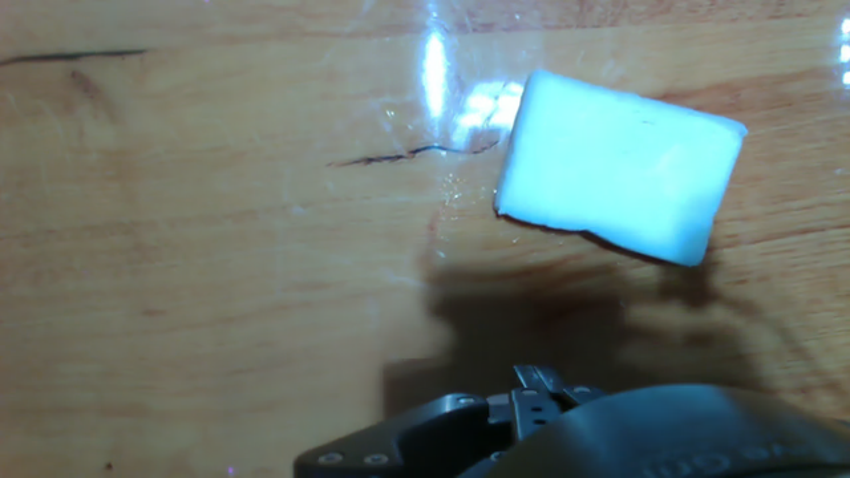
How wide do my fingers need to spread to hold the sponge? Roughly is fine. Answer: 0.06 m
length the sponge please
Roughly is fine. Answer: 0.09 m
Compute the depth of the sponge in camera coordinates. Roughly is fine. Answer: 0.26 m
